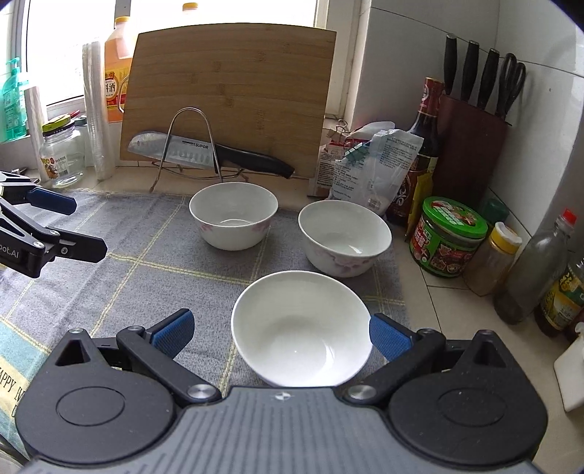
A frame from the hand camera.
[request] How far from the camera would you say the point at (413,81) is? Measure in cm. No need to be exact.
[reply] 37
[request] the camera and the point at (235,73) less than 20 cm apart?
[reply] no
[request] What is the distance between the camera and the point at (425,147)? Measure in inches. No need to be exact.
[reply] 13
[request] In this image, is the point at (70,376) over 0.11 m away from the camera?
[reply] no
